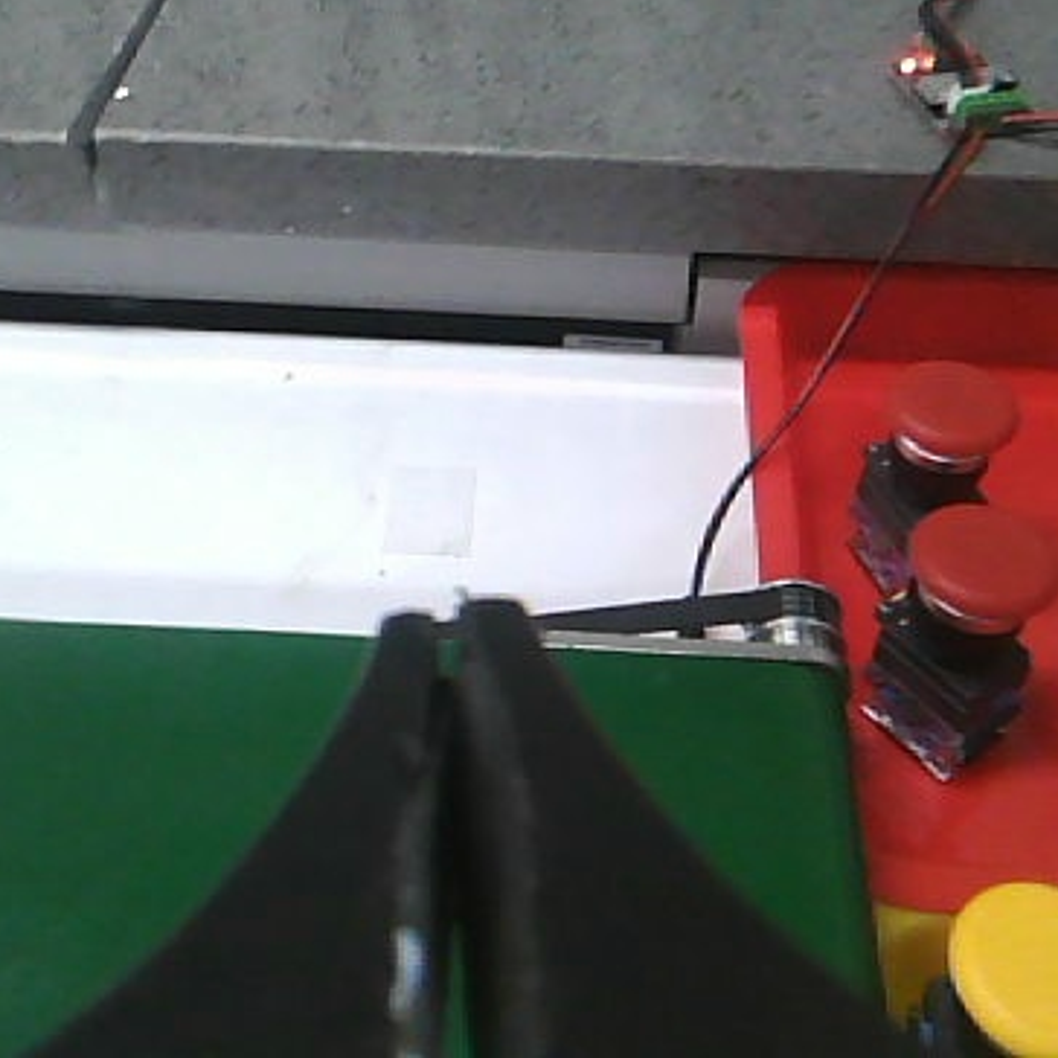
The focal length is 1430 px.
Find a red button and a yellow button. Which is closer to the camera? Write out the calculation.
Red button: at (986, 571), depth ≈ 37.1 cm
Yellow button: at (1044, 972), depth ≈ 29.3 cm
Comparison: 29.3 < 37.1
Closer: yellow button
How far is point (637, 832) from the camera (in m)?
0.079
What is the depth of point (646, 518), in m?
0.491
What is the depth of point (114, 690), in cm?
36.1
